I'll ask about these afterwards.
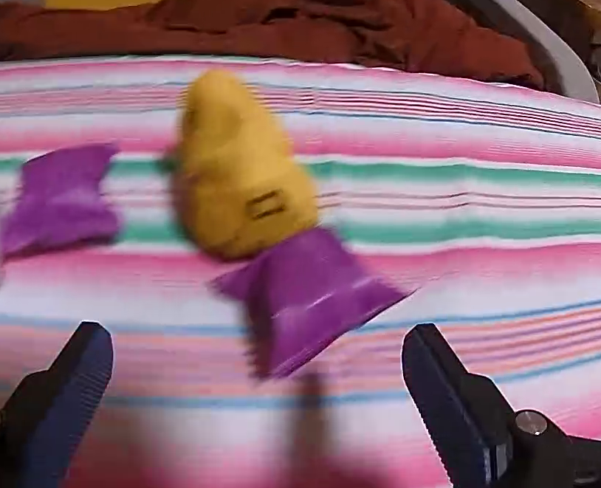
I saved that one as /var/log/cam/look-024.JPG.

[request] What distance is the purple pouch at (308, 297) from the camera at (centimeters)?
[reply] 15.4
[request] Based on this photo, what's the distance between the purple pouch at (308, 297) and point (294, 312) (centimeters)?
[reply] 0.7
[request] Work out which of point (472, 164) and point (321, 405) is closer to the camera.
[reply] point (321, 405)
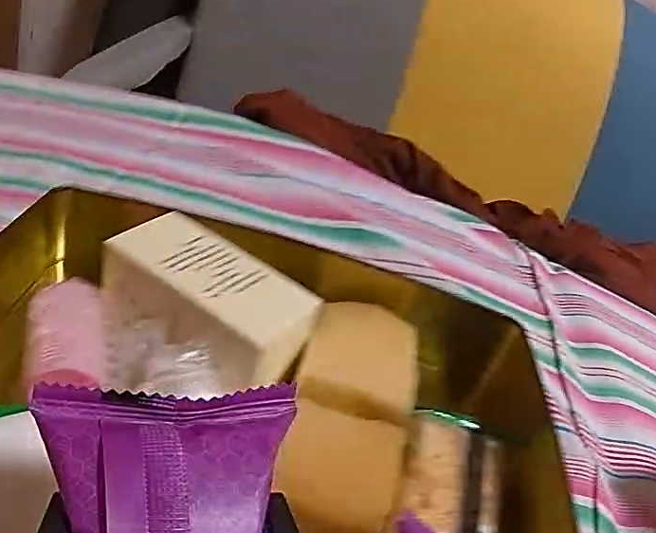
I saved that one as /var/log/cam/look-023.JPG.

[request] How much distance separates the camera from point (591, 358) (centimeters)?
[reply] 42.9
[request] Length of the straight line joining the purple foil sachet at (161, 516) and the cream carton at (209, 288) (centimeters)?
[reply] 16.6
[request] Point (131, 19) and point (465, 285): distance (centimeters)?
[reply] 89.2
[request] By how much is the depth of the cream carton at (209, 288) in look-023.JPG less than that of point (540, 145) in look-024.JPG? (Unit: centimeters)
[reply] 3.9
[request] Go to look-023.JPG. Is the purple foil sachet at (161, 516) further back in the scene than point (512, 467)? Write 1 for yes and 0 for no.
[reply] 0
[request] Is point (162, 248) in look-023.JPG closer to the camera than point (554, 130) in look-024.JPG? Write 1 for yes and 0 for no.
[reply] 1
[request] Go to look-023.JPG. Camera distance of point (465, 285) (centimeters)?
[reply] 42.5
